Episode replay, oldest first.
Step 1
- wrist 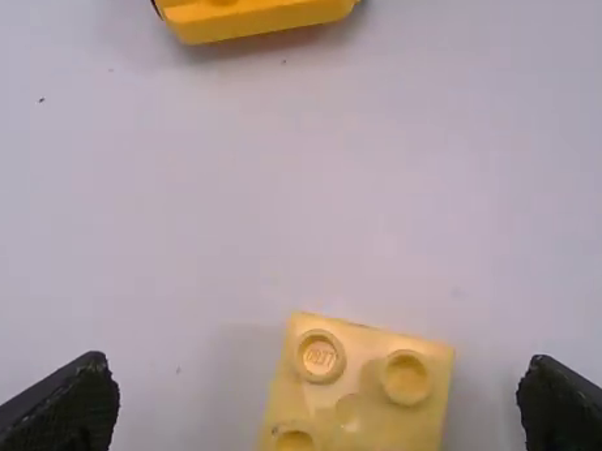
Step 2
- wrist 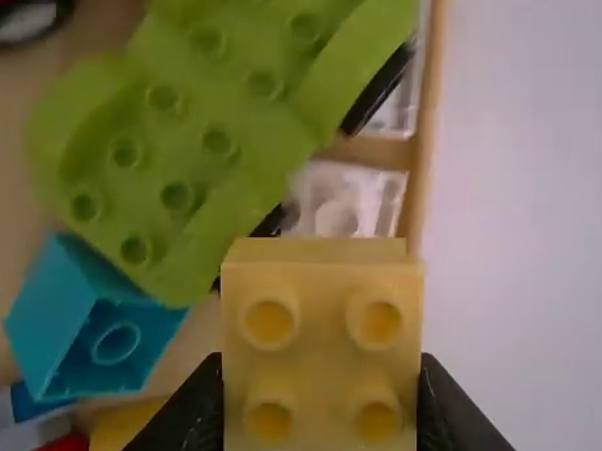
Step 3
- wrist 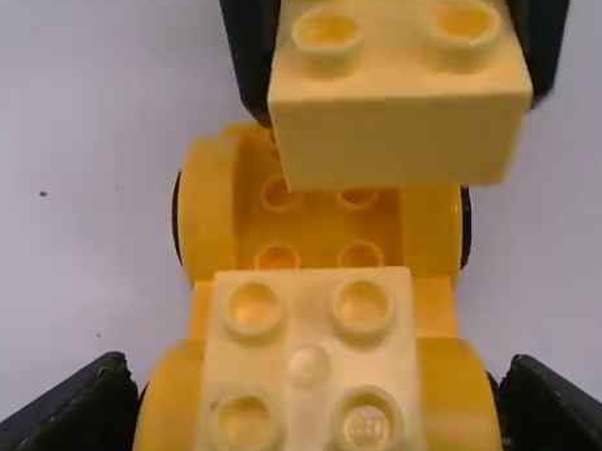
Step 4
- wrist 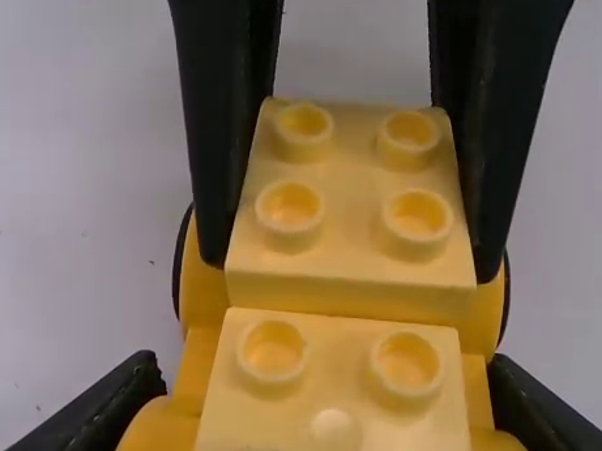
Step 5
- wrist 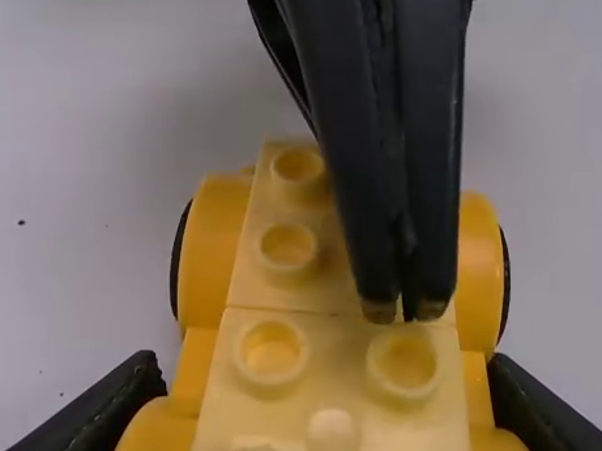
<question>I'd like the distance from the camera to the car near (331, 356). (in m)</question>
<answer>0.066 metres.</answer>
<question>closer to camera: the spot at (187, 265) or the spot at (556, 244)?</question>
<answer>The spot at (187, 265).</answer>
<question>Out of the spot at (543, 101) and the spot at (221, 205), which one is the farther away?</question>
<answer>The spot at (543, 101).</answer>
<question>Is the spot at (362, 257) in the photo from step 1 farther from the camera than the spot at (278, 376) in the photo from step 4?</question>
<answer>Yes.</answer>
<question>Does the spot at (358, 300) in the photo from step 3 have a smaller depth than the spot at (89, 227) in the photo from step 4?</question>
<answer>Yes.</answer>
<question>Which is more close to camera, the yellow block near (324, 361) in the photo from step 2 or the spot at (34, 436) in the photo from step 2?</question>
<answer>The yellow block near (324, 361) in the photo from step 2.</answer>
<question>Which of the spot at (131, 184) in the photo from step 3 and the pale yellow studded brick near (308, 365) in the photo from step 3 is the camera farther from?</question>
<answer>The spot at (131, 184) in the photo from step 3.</answer>
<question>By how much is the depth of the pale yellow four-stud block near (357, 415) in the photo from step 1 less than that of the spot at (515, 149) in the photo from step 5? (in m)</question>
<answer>0.053 metres.</answer>
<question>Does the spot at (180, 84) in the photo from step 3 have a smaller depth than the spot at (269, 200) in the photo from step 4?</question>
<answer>No.</answer>
